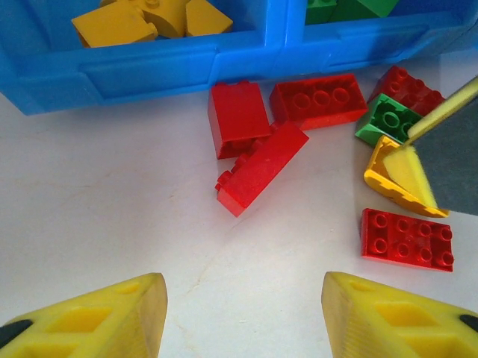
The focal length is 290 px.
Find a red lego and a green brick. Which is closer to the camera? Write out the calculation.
Red lego: at (240, 186), depth ≈ 16.8 cm
Green brick: at (389, 118), depth ≈ 21.7 cm
Compare the depths: 16.8 < 21.7
Closer to the camera: red lego
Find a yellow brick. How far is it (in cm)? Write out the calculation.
Location: (205, 20)
Opposite edges: (186, 17), (228, 17)
Apparent size = 228 − 186 = 42 px
Physical size ≈ 2.8 cm
Depth = focal length × physical size / apparent size = 290 × 2.8 / 42 = 19.3 cm
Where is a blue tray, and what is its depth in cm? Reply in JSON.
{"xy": [48, 74], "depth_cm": 14.1}
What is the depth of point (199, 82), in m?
0.181
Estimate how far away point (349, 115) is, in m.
0.213
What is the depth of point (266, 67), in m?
0.185
